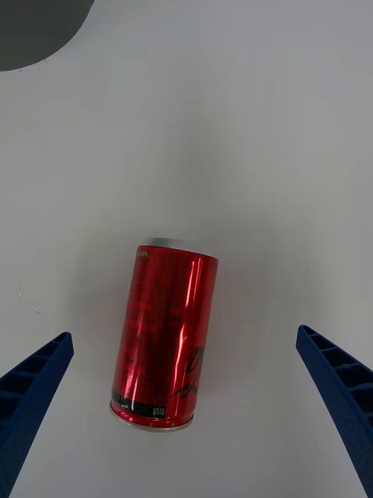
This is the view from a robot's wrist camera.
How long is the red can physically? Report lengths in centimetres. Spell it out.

twelve centimetres

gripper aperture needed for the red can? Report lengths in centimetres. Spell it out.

five centimetres

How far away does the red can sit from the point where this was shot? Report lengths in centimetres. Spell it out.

seventeen centimetres

